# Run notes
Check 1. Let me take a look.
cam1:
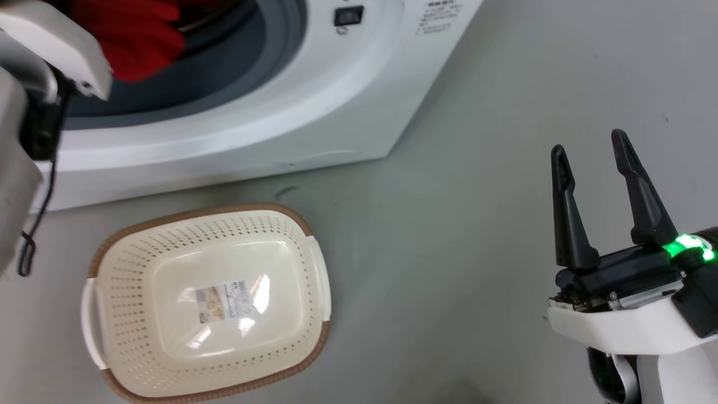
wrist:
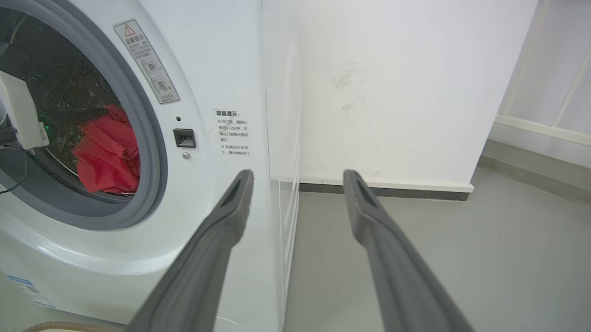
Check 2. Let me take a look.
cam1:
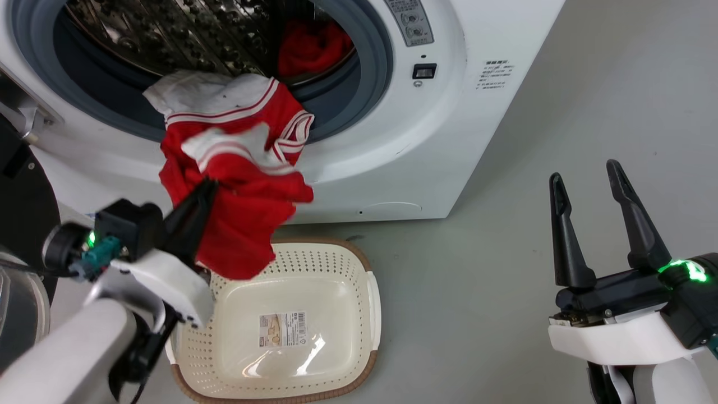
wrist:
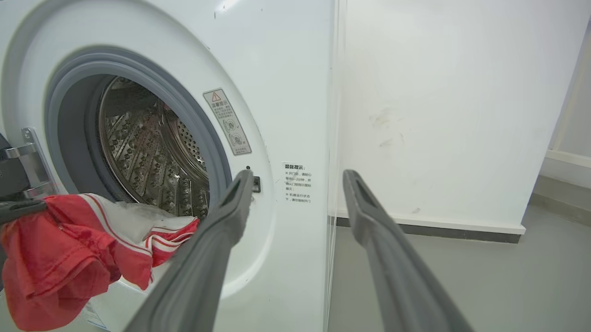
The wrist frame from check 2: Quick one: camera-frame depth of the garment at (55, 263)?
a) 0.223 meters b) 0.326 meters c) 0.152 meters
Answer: a
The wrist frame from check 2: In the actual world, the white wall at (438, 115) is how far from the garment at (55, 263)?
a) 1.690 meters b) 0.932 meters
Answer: b
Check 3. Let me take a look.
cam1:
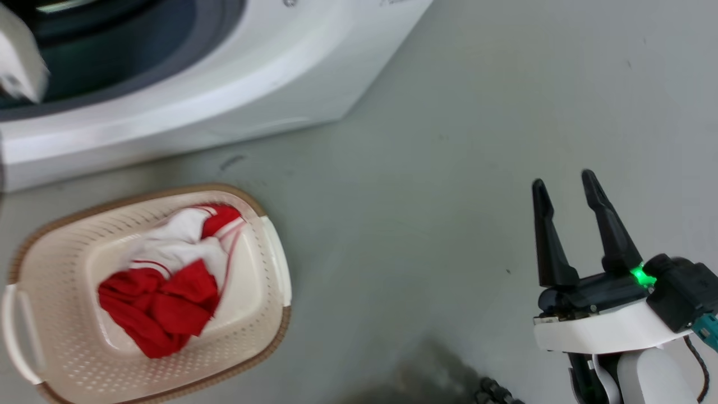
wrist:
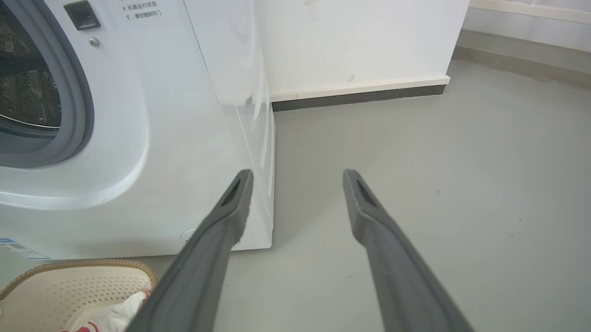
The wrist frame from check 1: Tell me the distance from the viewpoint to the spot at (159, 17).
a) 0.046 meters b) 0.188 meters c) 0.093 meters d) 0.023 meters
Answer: b
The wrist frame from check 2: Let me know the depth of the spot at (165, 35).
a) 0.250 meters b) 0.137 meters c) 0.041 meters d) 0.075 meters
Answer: a
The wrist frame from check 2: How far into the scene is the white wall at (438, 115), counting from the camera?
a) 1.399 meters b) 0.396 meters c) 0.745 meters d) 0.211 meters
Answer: c
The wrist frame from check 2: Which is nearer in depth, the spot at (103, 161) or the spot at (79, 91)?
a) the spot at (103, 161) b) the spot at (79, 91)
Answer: b
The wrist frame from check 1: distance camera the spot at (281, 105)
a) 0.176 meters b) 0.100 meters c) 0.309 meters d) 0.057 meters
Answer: c
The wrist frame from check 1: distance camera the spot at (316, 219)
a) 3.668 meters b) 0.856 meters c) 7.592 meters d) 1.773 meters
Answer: b
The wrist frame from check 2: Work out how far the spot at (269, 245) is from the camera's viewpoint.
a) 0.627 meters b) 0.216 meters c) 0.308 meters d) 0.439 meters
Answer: c
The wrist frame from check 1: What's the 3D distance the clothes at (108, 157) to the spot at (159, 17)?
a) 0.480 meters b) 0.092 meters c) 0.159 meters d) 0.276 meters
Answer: d
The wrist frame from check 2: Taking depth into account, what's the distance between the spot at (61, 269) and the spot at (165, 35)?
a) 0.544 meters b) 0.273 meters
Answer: b
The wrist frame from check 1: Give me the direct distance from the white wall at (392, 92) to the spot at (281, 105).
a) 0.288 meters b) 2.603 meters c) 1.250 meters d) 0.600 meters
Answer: d
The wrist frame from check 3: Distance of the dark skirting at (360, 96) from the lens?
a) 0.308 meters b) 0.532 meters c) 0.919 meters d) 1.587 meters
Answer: c
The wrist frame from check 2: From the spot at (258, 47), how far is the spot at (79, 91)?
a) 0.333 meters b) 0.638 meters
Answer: a
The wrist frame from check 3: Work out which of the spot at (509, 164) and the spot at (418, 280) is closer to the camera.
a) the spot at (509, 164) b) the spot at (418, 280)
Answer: b
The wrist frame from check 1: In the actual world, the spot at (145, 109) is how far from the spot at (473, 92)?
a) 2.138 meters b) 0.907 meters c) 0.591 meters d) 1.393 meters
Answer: b
